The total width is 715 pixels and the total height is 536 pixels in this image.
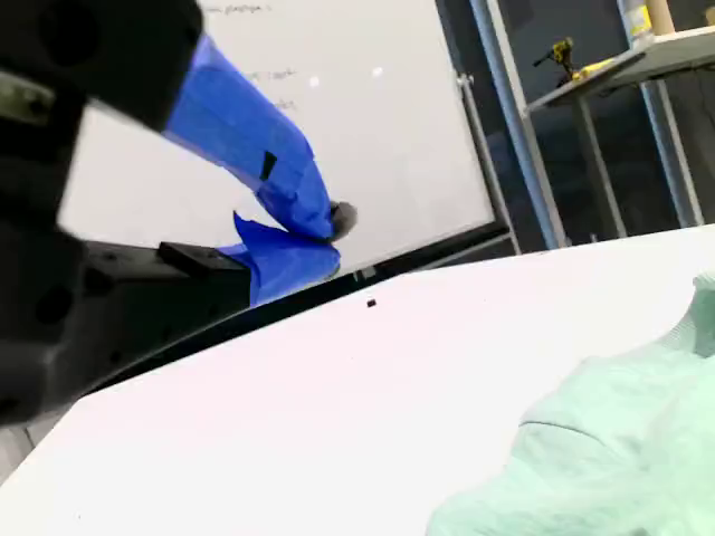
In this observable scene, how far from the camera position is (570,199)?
116.4 centimetres

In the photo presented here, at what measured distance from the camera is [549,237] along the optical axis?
45.97 inches

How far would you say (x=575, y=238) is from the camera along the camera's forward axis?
1.164 meters

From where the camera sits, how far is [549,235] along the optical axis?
1.167 m

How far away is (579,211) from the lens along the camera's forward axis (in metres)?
1.162

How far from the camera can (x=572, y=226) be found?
45.82 inches

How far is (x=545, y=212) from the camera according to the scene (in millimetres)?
1167
